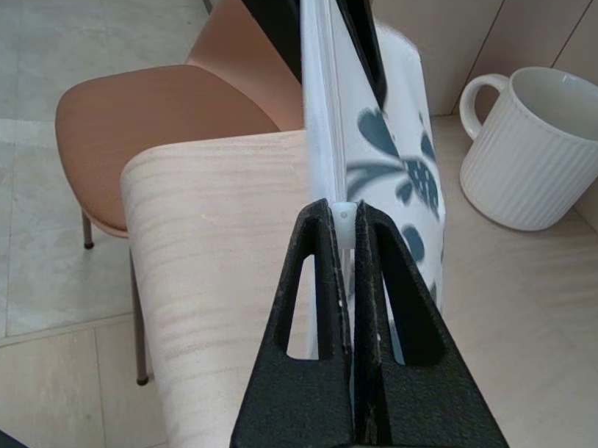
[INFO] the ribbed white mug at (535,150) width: 12.4 centimetres
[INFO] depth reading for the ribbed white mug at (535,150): 31.9 centimetres
